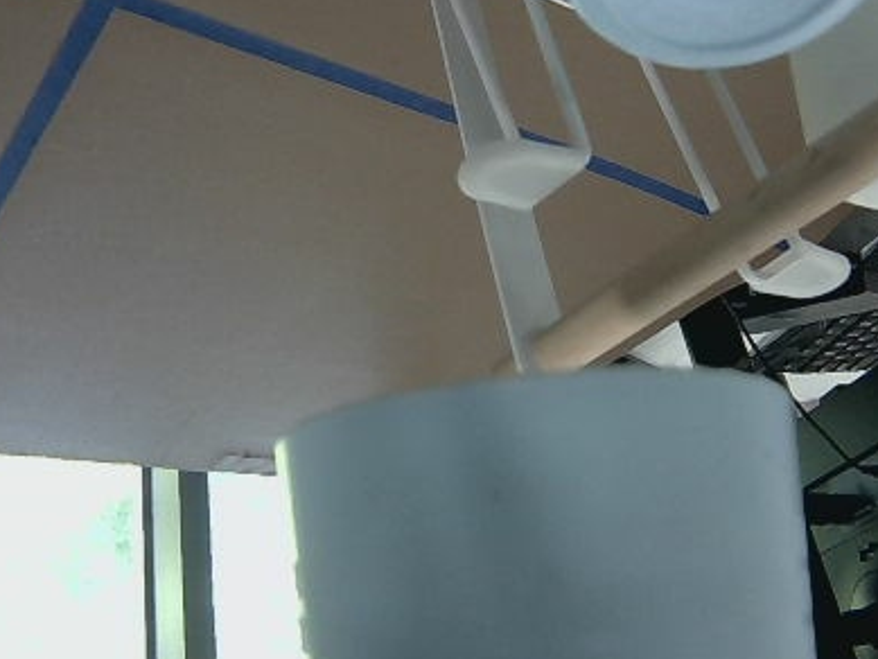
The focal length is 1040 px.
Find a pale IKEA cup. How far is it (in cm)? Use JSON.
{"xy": [547, 610], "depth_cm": 11.2}
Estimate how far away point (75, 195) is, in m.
0.448
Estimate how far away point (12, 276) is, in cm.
49.2
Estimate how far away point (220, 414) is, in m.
0.662
